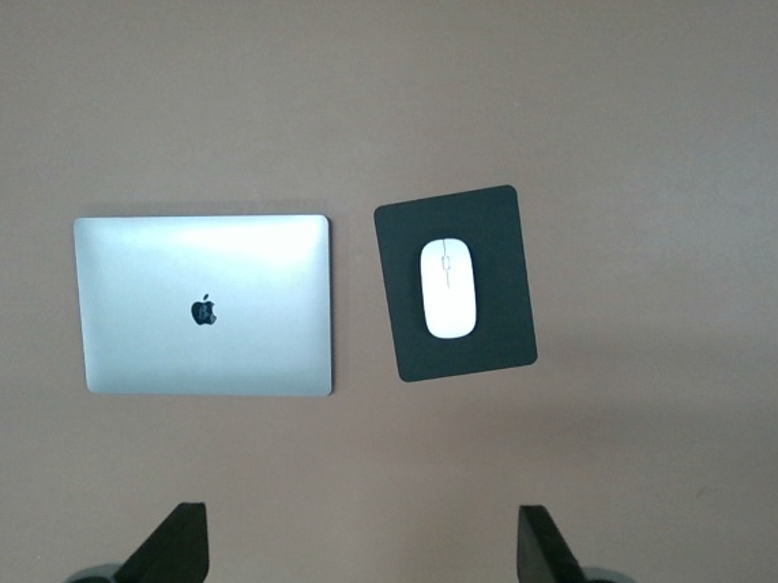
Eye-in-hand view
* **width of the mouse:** 5.7 centimeters.
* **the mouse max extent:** 11.5 centimeters.
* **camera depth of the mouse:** 59.5 centimeters.
